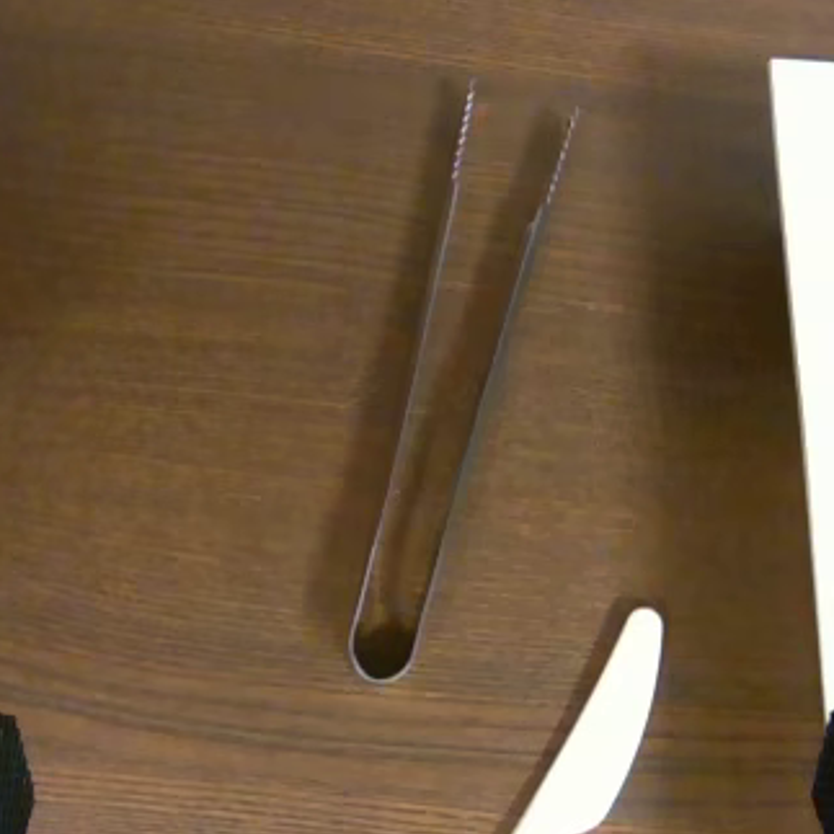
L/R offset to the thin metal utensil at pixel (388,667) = Left by 1.3 cm
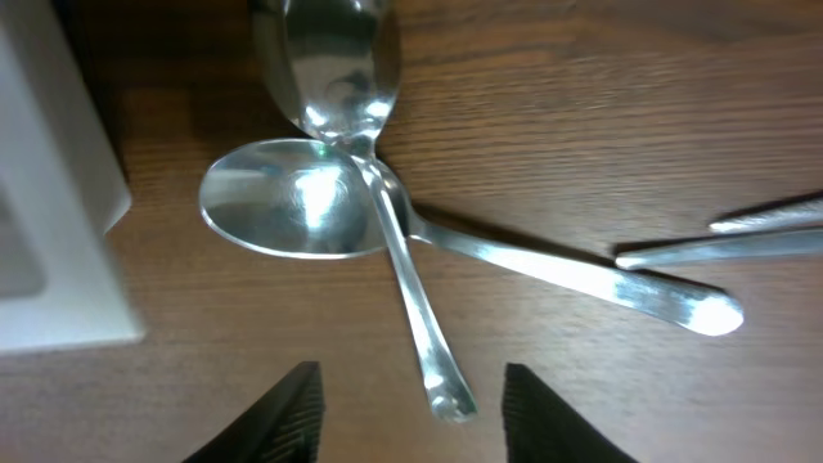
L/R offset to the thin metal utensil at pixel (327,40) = Left by 2.2 cm
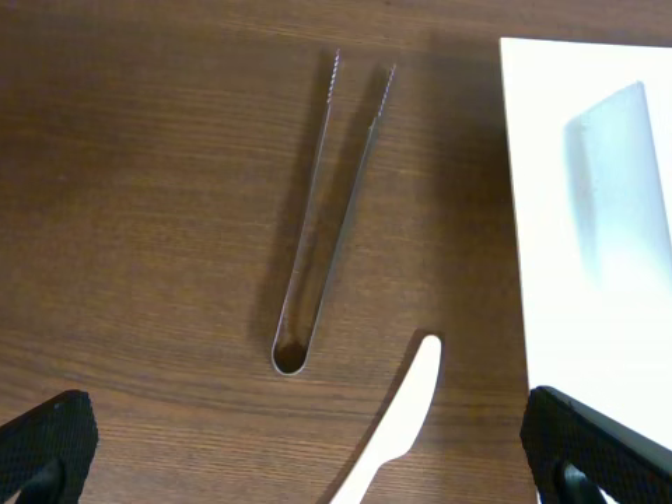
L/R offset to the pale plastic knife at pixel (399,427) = Right by 5.3 cm
